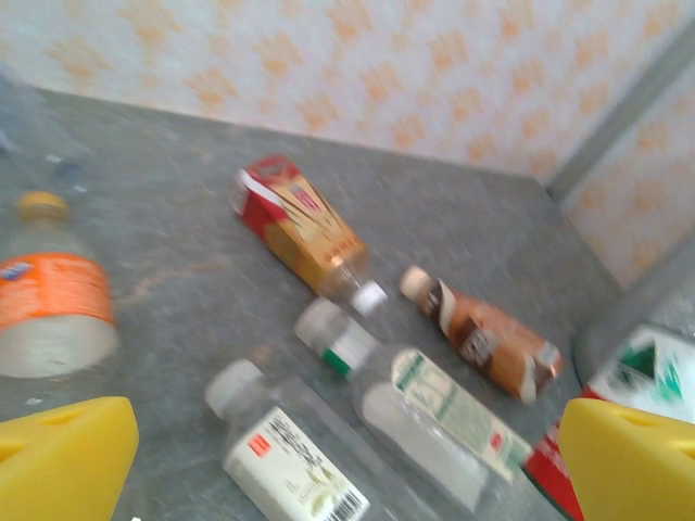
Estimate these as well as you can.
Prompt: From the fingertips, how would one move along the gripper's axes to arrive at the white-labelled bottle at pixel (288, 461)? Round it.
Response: 4cm to the left, 15cm down, 11cm forward

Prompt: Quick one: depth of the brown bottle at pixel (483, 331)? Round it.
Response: approximately 39cm

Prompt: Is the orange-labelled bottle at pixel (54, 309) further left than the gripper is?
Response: yes

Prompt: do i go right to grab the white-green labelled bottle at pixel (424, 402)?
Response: yes

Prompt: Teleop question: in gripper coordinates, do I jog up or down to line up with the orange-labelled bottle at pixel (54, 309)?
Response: down

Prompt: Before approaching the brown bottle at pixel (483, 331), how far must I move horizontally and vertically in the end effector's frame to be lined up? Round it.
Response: 13cm to the right, 16cm down

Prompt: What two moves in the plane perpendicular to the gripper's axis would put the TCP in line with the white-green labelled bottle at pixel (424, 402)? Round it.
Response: 5cm to the right, 15cm down

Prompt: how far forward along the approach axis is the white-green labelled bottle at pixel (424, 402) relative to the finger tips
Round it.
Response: approximately 16cm

